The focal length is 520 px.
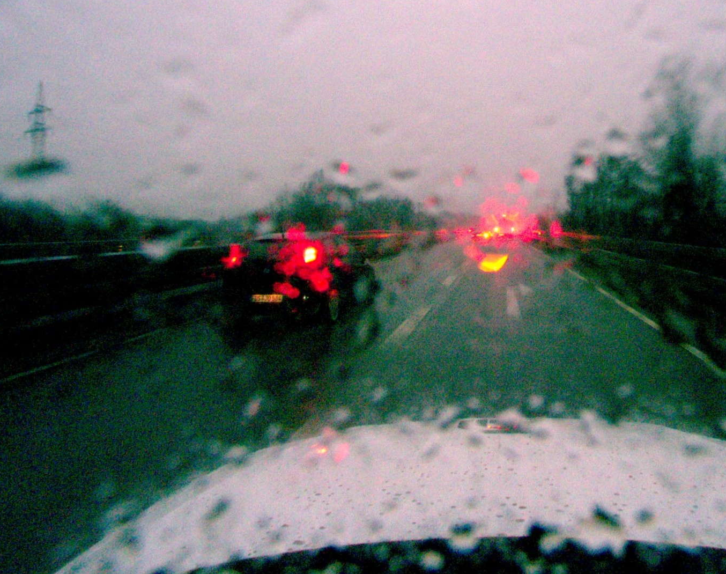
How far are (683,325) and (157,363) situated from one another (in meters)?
6.85

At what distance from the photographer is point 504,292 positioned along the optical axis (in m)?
11.1

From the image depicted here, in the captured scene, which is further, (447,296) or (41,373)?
(447,296)

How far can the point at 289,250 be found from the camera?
23.9 feet

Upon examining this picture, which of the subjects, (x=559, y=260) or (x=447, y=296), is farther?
(x=559, y=260)

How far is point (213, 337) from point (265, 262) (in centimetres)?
106

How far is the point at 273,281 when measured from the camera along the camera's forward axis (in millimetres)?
7126

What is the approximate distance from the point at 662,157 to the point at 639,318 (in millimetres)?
14032

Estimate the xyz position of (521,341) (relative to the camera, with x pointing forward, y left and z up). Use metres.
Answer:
(6.53, -2.02, -0.72)

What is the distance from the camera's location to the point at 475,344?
6644mm

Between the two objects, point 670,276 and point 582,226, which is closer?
point 670,276

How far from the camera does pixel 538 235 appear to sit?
129 ft

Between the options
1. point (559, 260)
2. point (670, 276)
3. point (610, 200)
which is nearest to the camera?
point (670, 276)

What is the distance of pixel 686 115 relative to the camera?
1667cm

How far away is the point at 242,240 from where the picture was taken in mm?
7298

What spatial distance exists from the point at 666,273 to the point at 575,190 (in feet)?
110

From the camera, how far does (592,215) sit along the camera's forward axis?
124 ft

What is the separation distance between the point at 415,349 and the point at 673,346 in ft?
10.6

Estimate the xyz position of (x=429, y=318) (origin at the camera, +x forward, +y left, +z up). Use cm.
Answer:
(857, -111, -51)

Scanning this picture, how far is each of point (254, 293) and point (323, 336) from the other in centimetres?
106

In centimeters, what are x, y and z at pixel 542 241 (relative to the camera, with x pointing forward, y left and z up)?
(3936, -1417, 337)

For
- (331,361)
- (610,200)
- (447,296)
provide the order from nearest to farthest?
(331,361) → (447,296) → (610,200)

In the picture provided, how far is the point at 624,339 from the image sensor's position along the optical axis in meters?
6.43
